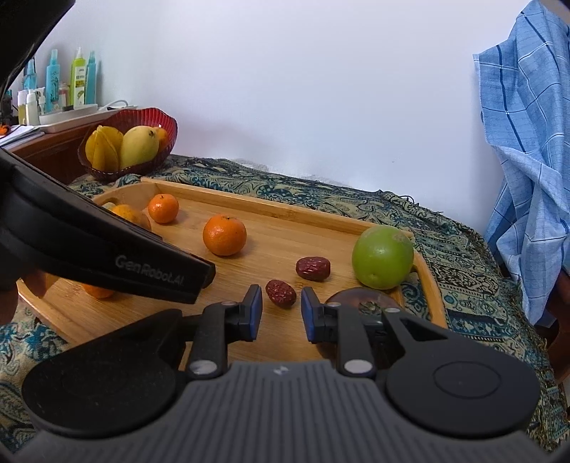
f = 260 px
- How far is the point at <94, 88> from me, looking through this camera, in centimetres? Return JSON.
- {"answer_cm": 60}
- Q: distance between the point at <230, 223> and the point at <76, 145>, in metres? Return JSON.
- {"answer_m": 0.49}
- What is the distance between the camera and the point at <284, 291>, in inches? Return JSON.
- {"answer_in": 8}
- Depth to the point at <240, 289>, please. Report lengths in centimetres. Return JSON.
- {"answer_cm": 22}
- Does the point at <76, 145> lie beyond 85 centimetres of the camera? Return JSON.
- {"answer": false}
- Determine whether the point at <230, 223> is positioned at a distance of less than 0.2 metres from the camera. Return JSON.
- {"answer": false}
